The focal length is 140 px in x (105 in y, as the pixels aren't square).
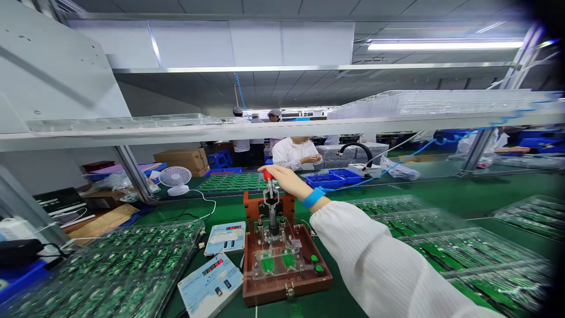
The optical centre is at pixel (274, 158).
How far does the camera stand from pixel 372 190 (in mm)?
1048

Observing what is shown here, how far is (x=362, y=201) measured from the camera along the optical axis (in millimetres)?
587

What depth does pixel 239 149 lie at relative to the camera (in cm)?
339.9

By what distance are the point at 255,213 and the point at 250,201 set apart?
0.140ft

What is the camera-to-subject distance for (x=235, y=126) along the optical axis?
0.356 metres

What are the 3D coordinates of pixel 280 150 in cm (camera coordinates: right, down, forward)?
(5.3, -9.2, 117.1)

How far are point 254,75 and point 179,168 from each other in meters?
3.700

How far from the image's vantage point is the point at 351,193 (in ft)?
3.643

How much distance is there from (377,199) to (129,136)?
917 millimetres

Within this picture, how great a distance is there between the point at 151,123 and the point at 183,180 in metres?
0.682

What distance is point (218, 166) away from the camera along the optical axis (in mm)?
3054

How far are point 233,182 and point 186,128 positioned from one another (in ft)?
2.365

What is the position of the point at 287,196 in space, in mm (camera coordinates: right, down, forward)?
(33, 125, 343)

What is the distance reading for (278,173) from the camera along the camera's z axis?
304 millimetres

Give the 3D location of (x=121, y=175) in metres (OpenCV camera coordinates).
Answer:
(-0.861, 0.124, 0.776)

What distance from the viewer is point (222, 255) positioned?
403 millimetres

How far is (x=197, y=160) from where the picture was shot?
224.3cm
